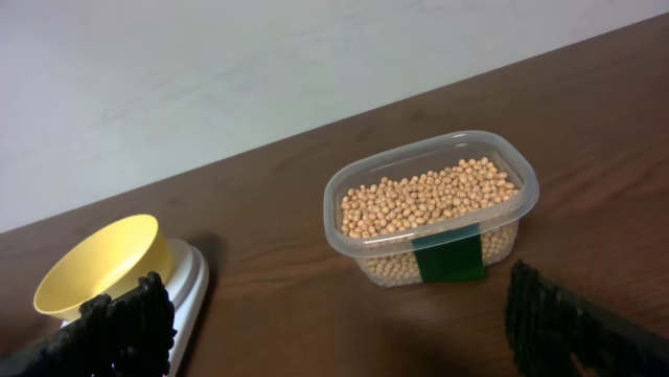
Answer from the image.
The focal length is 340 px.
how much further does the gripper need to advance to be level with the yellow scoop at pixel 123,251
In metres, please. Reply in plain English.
The fingertips would draw even with the yellow scoop at pixel 123,251 after a forward move of 0.231 metres.

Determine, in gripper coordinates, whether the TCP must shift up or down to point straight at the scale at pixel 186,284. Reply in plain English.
To aim directly at the scale at pixel 186,284, the end effector must shift, in its own frame, down.

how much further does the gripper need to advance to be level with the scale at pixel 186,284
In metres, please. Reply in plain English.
The fingertips would draw even with the scale at pixel 186,284 after a forward move of 0.189 metres.

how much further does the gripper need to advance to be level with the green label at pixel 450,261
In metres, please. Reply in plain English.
The fingertips would draw even with the green label at pixel 450,261 after a forward move of 0.134 metres.

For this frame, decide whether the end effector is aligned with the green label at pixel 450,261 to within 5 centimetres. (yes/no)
no

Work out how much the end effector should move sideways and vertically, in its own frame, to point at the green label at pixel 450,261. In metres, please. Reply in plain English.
To center the green label at pixel 450,261 on the tool axis, the gripper moves 0.087 metres right and 0.083 metres down.

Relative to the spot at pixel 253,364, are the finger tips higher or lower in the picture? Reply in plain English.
In the picture, the finger tips appear higher than the spot at pixel 253,364.

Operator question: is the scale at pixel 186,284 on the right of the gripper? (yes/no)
no

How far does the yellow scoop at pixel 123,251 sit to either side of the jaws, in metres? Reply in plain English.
Lining my fingers up with the yellow scoop at pixel 123,251 takes a sideways move of 0.228 metres left.

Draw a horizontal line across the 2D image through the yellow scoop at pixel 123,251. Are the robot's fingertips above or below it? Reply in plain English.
In the 2D image, the robot's fingertips are below the yellow scoop at pixel 123,251.

